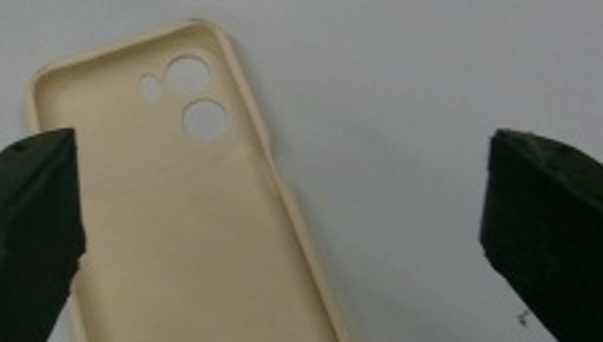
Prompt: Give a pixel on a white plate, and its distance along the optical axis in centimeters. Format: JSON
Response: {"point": null, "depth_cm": null}

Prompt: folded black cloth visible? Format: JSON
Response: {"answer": false}

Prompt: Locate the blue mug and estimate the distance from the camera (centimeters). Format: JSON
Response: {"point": null, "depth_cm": null}

